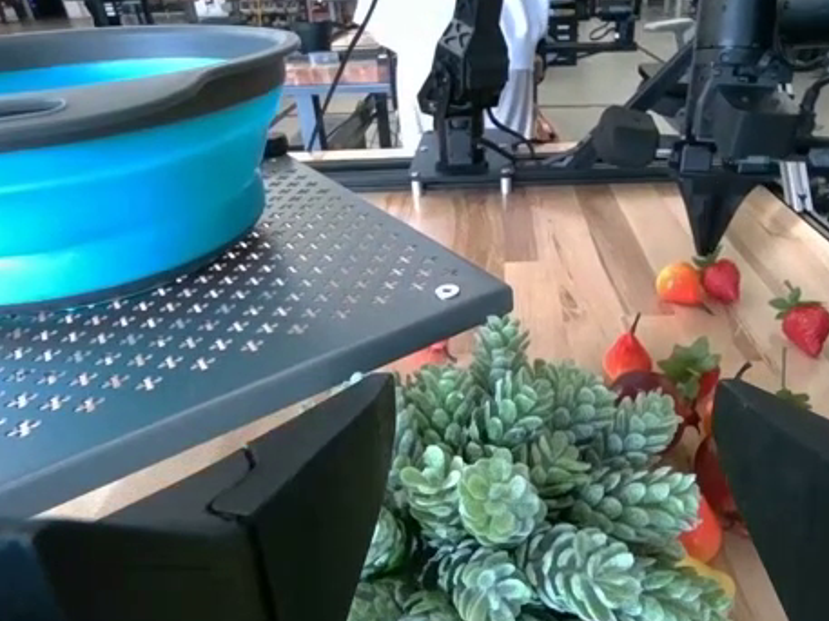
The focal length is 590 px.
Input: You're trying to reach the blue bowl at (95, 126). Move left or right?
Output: left
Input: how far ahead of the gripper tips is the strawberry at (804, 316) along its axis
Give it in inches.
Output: 11.7 inches
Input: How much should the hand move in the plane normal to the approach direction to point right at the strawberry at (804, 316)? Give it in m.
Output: right: 0.204 meters, down: 0.090 meters
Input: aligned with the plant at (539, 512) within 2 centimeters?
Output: no
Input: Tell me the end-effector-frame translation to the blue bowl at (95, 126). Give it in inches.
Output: left: 4.7 inches, up: 1.9 inches, forward: 2.5 inches
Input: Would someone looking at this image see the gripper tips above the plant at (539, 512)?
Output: yes
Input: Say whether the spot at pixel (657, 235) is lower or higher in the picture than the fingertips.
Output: higher
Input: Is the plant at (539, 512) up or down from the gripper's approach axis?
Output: down
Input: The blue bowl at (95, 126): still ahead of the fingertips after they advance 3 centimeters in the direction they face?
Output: yes
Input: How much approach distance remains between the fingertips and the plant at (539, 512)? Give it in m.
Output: 0.022 meters
